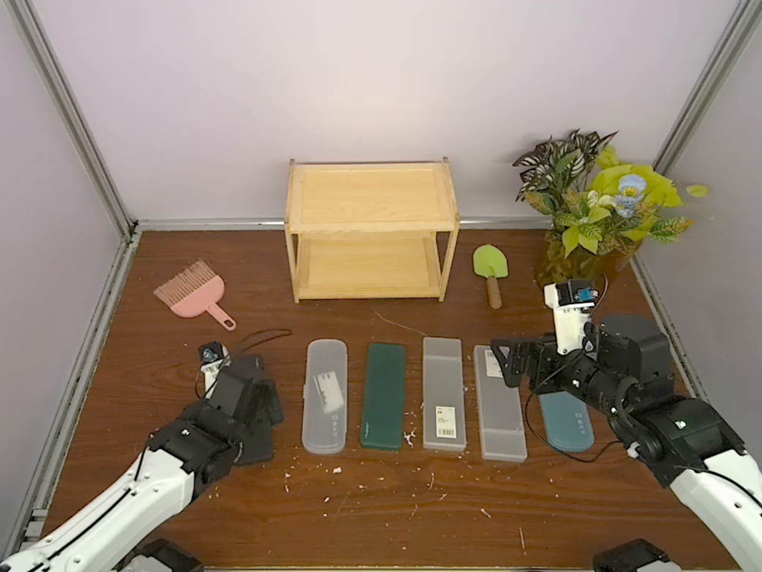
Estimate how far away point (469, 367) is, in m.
0.994
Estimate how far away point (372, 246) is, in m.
1.169
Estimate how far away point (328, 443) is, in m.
0.895
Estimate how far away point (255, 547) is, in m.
0.811
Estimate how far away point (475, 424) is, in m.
0.919
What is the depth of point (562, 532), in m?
0.813
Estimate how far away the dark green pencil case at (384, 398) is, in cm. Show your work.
Edges: (382, 451), (385, 344)
Real size ≈ 19.9 cm
Size in pixels = √((385 − 382)² + (451 − 344)²) = 107 px
Focal length ≈ 530 px
Distance = focal length × real size ÷ size in pixels = 530 × 19.9 ÷ 107 = 98.6 cm
